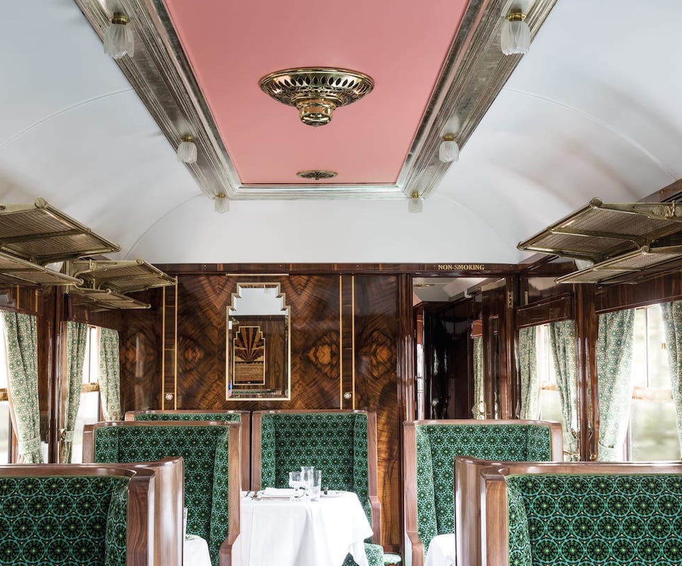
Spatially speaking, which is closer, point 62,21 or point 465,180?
point 62,21

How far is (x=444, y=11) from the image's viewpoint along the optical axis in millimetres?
3284

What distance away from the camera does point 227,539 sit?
4382mm

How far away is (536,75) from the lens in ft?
13.6

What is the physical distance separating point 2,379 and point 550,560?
3.76 meters

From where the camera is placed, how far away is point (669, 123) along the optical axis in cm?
399

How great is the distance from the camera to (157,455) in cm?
488

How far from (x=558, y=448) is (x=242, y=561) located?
2.02 meters

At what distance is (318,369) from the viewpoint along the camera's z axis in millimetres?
7430

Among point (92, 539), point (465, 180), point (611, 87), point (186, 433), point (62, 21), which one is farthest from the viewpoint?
point (465, 180)

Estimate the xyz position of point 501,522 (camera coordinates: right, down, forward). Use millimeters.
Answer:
(494, 737, 2474)

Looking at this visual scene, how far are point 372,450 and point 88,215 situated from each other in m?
2.88

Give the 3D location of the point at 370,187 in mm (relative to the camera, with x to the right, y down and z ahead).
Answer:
(257, -833, 6926)

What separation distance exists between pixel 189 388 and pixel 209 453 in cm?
261

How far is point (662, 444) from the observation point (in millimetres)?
4906

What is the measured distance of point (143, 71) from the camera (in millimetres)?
3832

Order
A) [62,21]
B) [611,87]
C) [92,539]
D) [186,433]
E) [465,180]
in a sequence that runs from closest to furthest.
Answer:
[92,539] → [62,21] → [611,87] → [186,433] → [465,180]

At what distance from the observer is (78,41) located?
352 cm

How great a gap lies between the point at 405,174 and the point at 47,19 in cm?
359

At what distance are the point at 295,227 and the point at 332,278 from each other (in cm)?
59

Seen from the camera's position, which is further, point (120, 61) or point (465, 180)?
point (465, 180)

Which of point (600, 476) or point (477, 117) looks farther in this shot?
point (477, 117)

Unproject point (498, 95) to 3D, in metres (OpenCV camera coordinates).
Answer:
(0.90, -1.07, 4.55)
